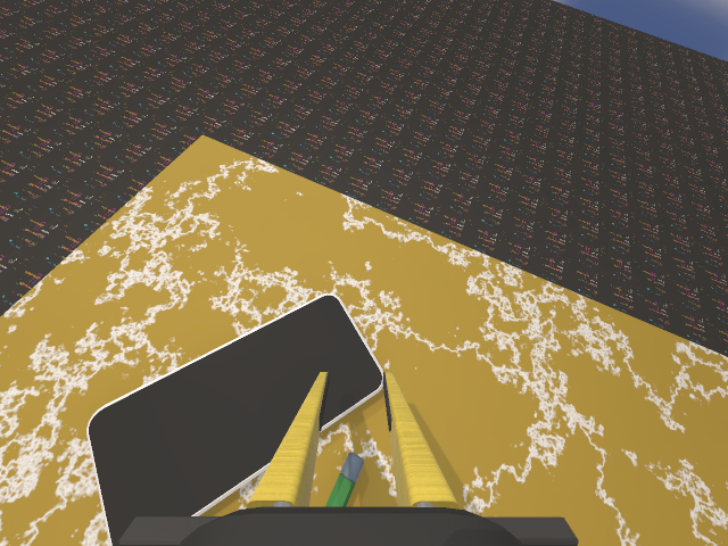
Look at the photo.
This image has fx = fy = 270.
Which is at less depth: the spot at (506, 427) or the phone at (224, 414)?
The phone at (224, 414).
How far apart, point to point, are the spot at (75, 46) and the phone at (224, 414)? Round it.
About 2.7 metres.
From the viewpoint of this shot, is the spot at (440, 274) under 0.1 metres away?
No.
